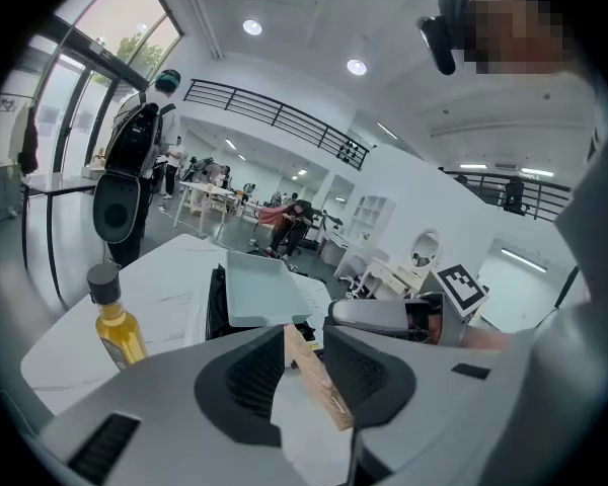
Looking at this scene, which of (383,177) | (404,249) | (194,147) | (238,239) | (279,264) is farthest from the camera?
(194,147)

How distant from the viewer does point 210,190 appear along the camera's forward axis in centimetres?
205.2

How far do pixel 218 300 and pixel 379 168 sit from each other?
4065mm

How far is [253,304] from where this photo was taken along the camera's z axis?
0.281 meters

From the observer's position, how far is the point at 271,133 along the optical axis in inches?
144.00

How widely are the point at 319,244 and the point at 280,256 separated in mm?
1387

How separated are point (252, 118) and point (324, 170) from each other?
2.520 m

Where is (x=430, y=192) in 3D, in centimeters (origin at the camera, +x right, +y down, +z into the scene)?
(209.3, -85.3, 205.5)

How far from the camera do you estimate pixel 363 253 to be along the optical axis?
281.5 centimetres

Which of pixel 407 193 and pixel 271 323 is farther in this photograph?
pixel 407 193

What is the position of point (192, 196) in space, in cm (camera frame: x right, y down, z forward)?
(-214.9, -89.8, 251.9)

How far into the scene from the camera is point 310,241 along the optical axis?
3.725 metres

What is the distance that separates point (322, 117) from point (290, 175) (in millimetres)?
2076

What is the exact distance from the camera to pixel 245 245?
2.581 meters

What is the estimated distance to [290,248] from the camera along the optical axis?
2774mm

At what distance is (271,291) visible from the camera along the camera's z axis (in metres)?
0.346

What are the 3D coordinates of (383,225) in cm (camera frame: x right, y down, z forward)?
(155.0, -35.4, 277.6)

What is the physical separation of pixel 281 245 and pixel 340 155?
3442 mm

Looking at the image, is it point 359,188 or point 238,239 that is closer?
point 238,239

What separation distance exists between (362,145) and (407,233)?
12.375 feet

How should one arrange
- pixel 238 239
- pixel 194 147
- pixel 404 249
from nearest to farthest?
pixel 404 249
pixel 238 239
pixel 194 147

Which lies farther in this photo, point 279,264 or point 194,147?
point 194,147

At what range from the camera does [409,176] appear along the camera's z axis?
247.6 centimetres
